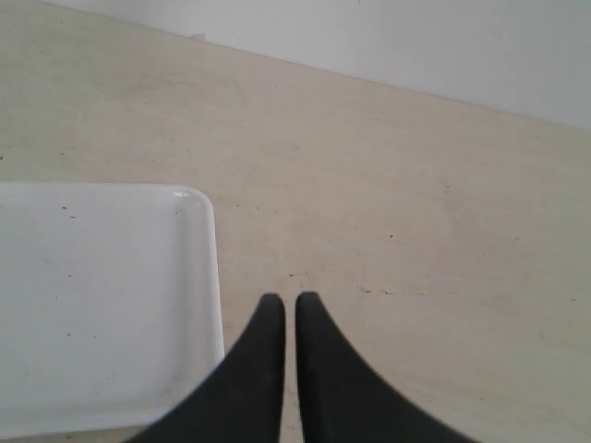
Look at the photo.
Prompt: In terms of distance from the camera, by what margin does point <194, 130> exceed point <46, 429>, in centimetres? No need to be exact. Just the number.
Response: 24

Prompt: What distance separates point <585, 290> from the camera, in centimetres? No need to be exact. Just the number.
Response: 39

Prompt: Given point <491, 198> and point <382, 304>, return the one farther from the camera.
Response: point <491, 198>

Prompt: Which has the lower depth value, point <28, 208> or point <556, 78>?
Response: point <28, 208>

